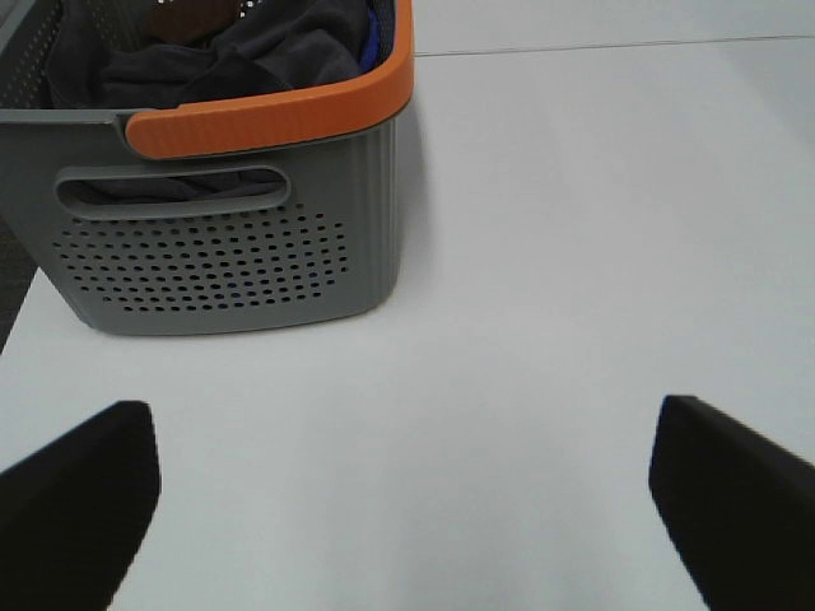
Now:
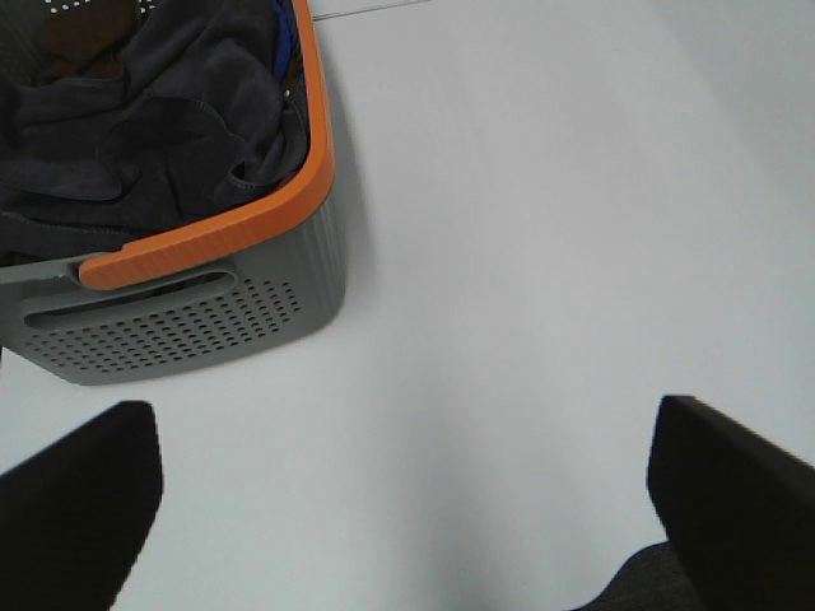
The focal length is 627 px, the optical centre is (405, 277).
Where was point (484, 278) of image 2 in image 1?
[551, 289]
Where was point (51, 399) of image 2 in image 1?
[64, 342]
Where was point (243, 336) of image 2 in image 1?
[282, 293]
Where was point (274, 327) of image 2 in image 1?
[316, 290]
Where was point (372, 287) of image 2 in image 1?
[426, 282]
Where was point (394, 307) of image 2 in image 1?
[447, 304]
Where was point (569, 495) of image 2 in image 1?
[639, 532]
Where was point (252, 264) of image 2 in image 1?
[308, 180]
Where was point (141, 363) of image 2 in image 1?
[168, 305]
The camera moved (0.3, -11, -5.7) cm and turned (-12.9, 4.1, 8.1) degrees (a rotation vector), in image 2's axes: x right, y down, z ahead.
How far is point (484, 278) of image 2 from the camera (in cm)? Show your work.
Same point in image 1: (551, 289)
Lens distortion: small
Without the rotation = (551, 289) rotated by (12.9, -4.1, -8.1) degrees = (498, 129)
Shift in y = 129 − 278 = -149 px
Pixels from centre = 129 − 277 = -148 px
Depth = (focal length × move down − pixels from centre × move ahead) / shift = (627 × (-11) − (-148) × (-5.7)) / (-149) = (-6897 − 843.6) / (-149) = -7740.6 / (-149) = 52.0 cm
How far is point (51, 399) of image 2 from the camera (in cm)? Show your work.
Same point in image 1: (64, 342)
Lens distortion: small
Without the rotation = (64, 342) rotated by (12.9, -4.1, -8.1) degrees = (9, 253)
Shift in y = 253 − 399 = -146 px
Pixels from centre = 253 − 277 = -24 px
Depth = (focal length × move down − pixels from centre × move ahead) / shift = (627 × (-11) − (-24) × (-5.7)) / (-146) = (-6897 − 136.8) / (-146) = -7033.8 / (-146) = 48.2 cm
